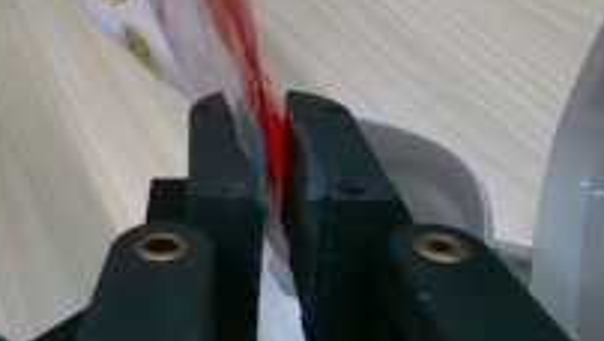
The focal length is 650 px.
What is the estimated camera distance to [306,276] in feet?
0.280

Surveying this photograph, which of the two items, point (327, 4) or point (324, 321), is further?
point (327, 4)

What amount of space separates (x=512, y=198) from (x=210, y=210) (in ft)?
0.731

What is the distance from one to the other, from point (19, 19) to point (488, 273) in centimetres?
36.7

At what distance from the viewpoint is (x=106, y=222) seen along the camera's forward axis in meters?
0.281

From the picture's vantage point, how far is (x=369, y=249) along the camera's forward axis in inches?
3.19

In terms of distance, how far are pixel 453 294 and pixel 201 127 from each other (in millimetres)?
45

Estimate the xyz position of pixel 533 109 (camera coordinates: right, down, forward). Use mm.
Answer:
(102, -28, 306)

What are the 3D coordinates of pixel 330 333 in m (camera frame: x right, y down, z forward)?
(0.003, 0.020, 0.084)

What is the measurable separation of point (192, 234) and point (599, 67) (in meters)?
0.101

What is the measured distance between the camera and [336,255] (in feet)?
0.264

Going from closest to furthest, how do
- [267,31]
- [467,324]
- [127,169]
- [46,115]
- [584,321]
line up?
[467,324] < [584,321] < [127,169] < [46,115] < [267,31]

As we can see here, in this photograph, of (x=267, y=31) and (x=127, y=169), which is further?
(x=267, y=31)

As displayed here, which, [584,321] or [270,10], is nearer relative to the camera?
[584,321]

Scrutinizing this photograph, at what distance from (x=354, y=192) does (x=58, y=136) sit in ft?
0.864

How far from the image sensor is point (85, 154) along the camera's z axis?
304 mm

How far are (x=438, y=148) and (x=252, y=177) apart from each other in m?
0.091

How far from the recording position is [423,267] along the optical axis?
72 mm

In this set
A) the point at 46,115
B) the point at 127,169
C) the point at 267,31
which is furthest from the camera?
the point at 267,31

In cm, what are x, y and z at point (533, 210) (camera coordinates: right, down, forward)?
(9.0, 1.5, 27.6)

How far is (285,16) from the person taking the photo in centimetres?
35.4

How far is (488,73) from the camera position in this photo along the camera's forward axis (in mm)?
321

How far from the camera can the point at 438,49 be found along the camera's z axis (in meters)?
0.331
